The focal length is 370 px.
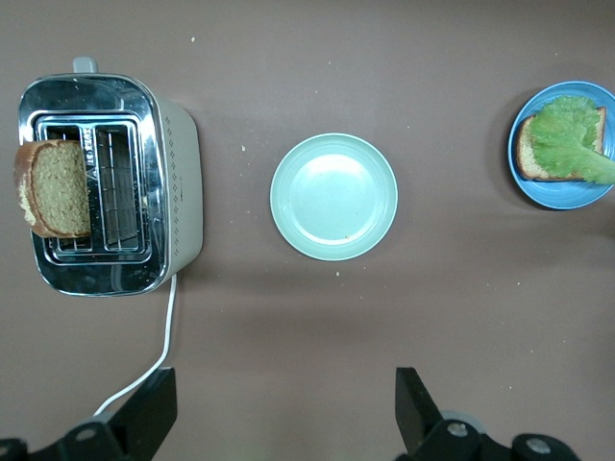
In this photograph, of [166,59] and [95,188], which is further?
[166,59]

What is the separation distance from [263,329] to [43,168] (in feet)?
1.288

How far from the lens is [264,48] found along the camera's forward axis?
1.853 ft

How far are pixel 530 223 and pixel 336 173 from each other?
0.338 m

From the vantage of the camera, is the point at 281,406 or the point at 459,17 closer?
the point at 459,17

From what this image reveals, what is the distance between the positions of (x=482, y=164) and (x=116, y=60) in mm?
595

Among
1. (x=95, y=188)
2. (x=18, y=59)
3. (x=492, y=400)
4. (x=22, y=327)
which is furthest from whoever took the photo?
(x=492, y=400)

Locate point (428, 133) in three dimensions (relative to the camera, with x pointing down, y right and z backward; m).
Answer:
(-0.162, 0.187, -0.592)

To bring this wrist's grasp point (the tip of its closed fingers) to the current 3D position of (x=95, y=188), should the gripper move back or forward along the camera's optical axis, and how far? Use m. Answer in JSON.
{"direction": "forward", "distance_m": 0.243}

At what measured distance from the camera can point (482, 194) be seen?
2.001 feet

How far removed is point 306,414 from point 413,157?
47.7 cm

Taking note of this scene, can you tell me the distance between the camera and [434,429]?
10.7cm

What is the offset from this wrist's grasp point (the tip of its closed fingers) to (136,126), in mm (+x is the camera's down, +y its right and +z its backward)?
(-180, -178, -237)

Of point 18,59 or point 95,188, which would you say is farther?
point 18,59

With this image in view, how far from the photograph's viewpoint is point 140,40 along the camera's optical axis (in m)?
0.557

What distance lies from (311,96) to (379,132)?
4.69 inches

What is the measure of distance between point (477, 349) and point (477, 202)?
257mm

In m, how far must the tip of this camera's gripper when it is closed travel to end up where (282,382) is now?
0.519

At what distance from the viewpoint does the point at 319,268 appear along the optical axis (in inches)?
24.31

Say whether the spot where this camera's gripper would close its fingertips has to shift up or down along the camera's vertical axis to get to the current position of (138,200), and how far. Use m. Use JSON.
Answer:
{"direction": "up", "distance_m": 0.101}

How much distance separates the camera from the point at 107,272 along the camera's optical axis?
422 mm

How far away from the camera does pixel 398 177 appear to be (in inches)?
23.64

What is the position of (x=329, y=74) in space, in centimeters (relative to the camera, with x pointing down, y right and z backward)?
(-24.8, 2.8, -57.4)

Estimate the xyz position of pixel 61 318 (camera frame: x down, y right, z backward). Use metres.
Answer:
(0.139, -0.415, -0.613)

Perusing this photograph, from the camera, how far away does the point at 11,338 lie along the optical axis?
615 millimetres

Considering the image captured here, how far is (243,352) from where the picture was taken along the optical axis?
634 millimetres

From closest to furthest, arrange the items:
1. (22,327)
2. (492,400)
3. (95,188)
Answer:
(95,188)
(22,327)
(492,400)
